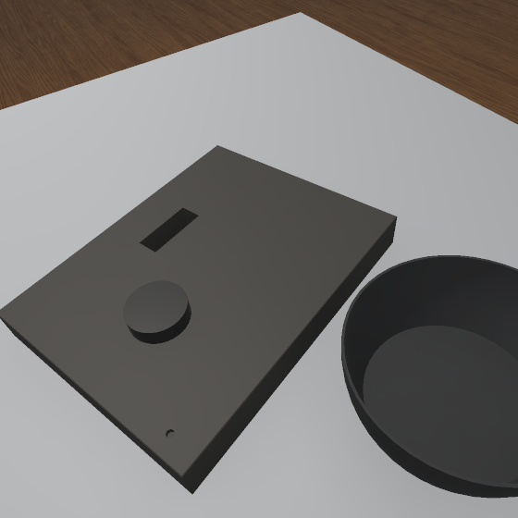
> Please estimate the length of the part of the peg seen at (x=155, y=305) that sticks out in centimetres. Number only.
1.1
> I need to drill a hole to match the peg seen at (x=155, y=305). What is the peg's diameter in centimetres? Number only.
3.9
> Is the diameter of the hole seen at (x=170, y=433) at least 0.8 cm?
no
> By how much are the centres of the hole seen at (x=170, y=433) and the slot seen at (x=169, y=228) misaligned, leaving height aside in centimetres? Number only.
15.4
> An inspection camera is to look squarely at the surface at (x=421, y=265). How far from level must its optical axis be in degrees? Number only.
3
